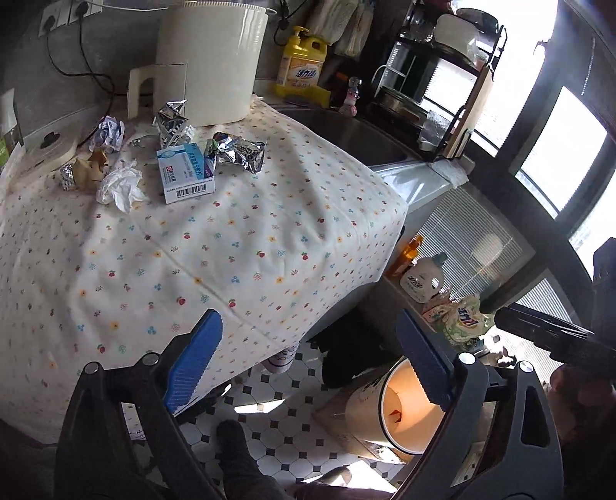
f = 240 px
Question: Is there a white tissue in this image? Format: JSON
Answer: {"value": true}

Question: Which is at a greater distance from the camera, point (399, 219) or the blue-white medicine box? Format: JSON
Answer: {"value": "point (399, 219)"}

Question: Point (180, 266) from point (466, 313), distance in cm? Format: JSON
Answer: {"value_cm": 95.2}

